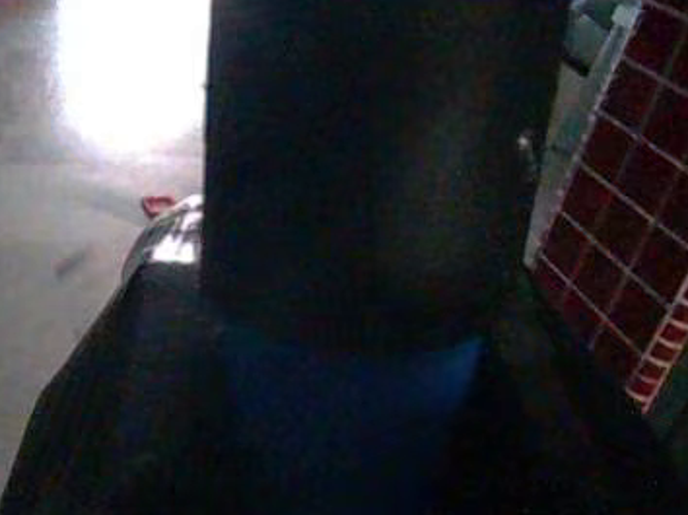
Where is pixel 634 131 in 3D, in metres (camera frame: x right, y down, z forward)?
(0.227, -0.101, 0.652)

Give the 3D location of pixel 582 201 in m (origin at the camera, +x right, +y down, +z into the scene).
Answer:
(0.202, -0.050, 0.708)

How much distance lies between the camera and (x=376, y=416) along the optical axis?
6.8cm

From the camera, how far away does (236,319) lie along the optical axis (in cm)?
6.5

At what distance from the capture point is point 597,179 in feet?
2.267

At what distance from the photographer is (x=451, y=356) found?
0.066m

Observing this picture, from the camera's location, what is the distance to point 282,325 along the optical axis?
2.57 inches

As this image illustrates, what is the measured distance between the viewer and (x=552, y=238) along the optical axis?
2.438 ft

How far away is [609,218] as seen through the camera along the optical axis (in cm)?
68.0

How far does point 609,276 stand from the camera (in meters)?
0.682

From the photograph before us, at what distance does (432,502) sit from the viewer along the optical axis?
0.070 meters

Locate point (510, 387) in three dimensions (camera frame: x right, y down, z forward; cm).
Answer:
(1.2, 1.0, 6.3)
